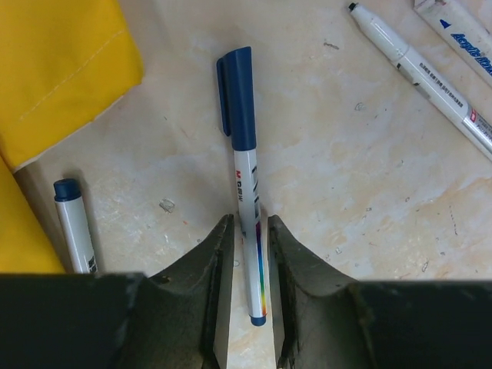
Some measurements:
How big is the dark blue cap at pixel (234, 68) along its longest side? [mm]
approx. 40 mm
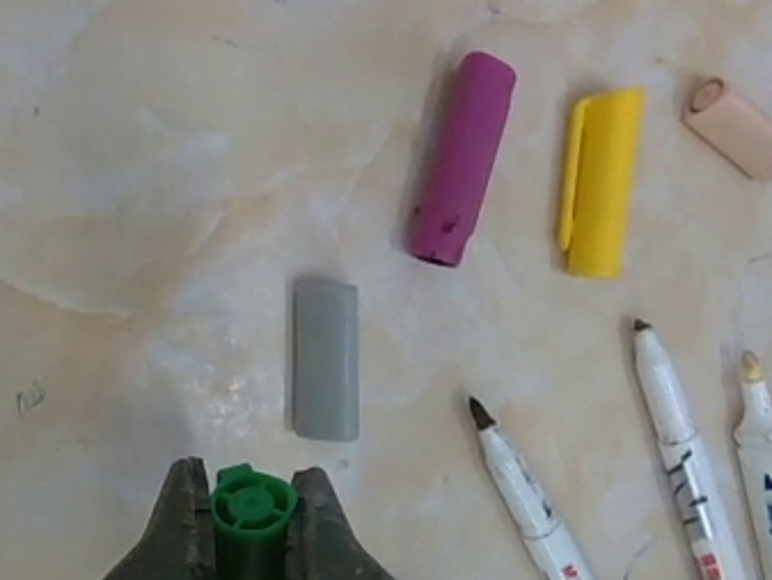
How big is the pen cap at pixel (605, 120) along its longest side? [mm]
approx. 40 mm
